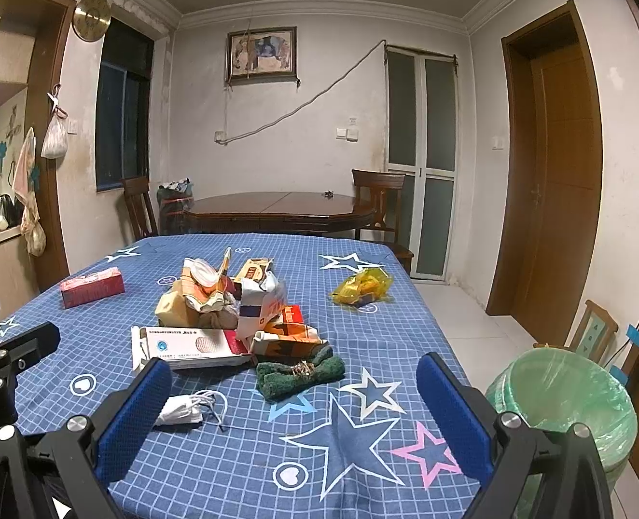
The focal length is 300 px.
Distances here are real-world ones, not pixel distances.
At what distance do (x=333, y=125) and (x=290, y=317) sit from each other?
2104 millimetres

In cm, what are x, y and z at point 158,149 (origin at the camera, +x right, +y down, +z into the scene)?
(-138.5, -98.9, 219.6)

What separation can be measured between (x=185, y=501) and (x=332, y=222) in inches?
45.41

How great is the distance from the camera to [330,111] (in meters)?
2.126

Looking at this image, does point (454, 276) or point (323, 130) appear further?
point (454, 276)

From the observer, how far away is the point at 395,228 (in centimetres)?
220.7

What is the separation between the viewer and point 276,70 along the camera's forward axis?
2014mm

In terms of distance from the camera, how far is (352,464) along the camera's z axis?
195 millimetres

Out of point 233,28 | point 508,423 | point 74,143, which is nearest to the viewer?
point 508,423

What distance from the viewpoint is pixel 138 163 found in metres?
2.085

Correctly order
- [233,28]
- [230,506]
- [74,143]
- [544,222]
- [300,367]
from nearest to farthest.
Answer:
[230,506], [300,367], [74,143], [544,222], [233,28]

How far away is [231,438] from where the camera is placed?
0.697 feet

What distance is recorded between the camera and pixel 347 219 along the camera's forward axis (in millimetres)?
1303

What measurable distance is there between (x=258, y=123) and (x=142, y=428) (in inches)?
95.97

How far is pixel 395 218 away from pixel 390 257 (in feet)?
5.235

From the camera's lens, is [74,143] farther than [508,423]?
Yes

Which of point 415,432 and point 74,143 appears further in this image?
point 74,143

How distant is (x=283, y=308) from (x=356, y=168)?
2.032 m

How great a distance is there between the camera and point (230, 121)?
7.167 ft

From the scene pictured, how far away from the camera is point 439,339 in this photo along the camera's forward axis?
373mm

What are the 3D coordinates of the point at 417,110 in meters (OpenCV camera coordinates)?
(0.815, -1.226, 2.125)

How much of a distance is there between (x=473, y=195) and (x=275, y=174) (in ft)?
5.413

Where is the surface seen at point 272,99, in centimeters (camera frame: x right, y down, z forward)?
(-35.1, -128.7, 211.2)
